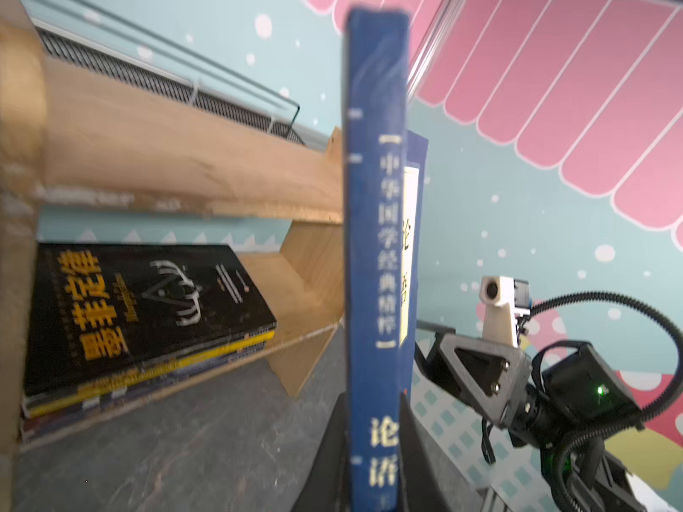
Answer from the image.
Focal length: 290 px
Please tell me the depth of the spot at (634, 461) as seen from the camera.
It's roughly 0.489 m from the lens.
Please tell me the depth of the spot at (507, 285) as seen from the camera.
It's roughly 0.306 m from the lens.
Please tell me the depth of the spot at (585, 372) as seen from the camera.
It's roughly 0.269 m from the lens.
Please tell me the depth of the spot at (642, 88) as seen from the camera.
It's roughly 0.454 m from the lens.
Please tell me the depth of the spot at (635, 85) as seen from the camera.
It's roughly 0.460 m from the lens.
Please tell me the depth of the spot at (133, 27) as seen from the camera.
It's roughly 0.408 m from the lens.
